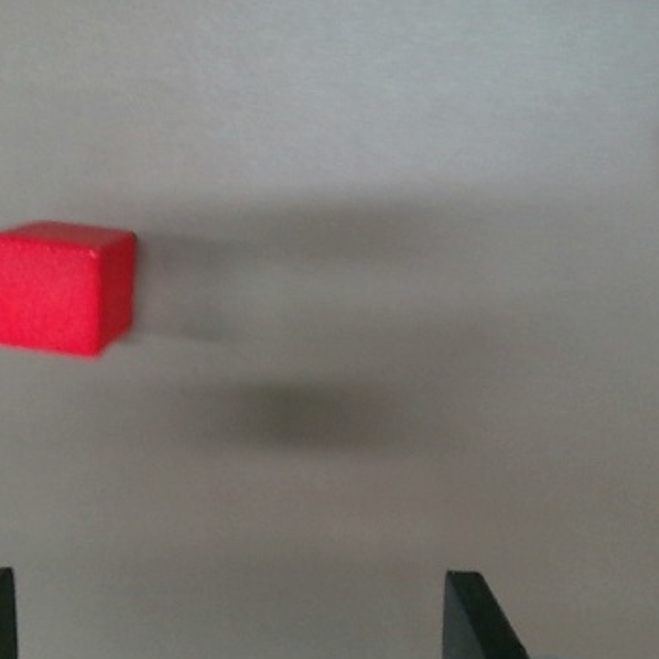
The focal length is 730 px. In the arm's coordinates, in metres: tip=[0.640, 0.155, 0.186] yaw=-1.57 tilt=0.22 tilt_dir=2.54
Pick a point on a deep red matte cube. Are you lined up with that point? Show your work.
Deep red matte cube: at (61, 276)
Where the gripper would land: (307, 334)
Offset right in the picture ≈ -0.101 m
Offset up in the picture ≈ 0.038 m
Picture right, in the arm's axes = (cos(yaw), sin(yaw)) = (cos(-1.57), sin(-1.57)) = (0.001, -1.000)
Picture up, in the arm's axes = (-sin(yaw), cos(yaw)) = (1.000, 0.001)
Move = offset right × picture right + offset up × picture up = -0.101 × (0.001, -1.000) + 0.038 × (1.000, 0.001) = (0.038, 0.101) m
New position = tip + move = (0.640, 0.155) + (0.038, 0.101) = (0.678, 0.256) m
Length of the move = √(0.038² + 0.101²) = 0.108 m
Lined up (within 0.02 m)? 0.108 ≥ 0.02, so no
